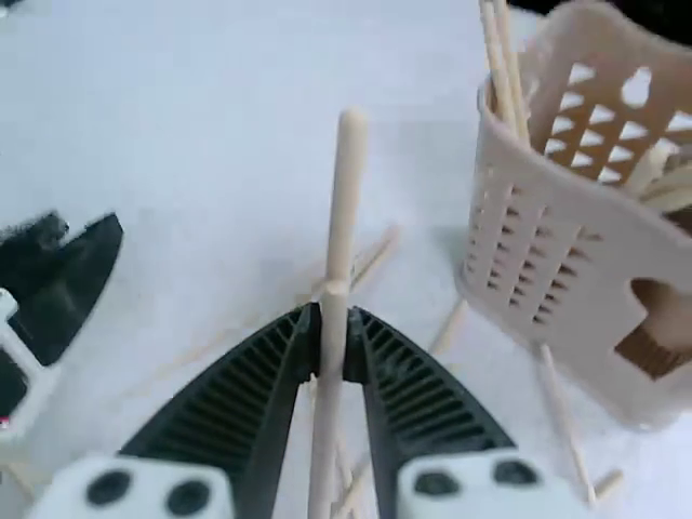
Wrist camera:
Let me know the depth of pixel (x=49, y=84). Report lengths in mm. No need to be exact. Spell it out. Four hundred eighty millimetres.
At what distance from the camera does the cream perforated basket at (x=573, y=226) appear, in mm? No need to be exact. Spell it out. One hundred ninety-four millimetres.
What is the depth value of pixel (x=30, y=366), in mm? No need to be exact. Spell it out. Two hundred ten millimetres.
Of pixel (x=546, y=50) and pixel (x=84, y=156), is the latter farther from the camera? Yes.
